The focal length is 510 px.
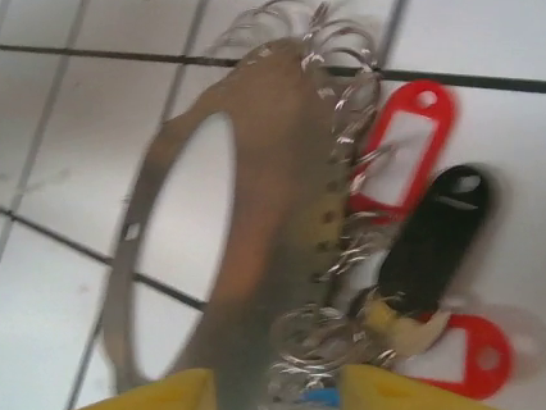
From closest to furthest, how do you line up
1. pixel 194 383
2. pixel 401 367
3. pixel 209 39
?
pixel 194 383 < pixel 401 367 < pixel 209 39

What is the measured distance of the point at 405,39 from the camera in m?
0.176

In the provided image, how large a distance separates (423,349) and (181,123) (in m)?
0.141

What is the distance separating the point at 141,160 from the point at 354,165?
0.361 ft

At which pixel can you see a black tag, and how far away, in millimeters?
(435, 240), 149 millimeters

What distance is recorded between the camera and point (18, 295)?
267 mm

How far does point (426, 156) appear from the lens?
0.530 ft

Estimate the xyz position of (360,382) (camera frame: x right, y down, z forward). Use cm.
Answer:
(1.4, 2.8, 8.0)

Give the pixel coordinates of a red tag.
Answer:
[403,144]

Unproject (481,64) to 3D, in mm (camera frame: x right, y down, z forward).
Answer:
(65, -44, 159)

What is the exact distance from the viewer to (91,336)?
229mm

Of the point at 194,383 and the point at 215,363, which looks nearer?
the point at 194,383

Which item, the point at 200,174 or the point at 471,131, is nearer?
the point at 471,131

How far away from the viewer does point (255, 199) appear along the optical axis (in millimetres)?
191

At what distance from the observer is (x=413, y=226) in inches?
6.04

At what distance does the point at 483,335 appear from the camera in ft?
0.462

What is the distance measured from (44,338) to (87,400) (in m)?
0.045

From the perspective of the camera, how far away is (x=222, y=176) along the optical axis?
0.678ft

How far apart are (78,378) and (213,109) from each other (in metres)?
0.136
